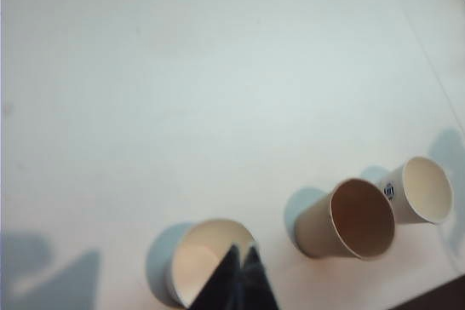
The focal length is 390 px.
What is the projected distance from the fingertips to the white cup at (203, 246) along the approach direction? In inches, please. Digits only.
7.9
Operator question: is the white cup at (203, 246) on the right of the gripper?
No
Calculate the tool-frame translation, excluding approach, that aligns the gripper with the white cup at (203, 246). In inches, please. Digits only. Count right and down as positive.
-2.7, 8.8
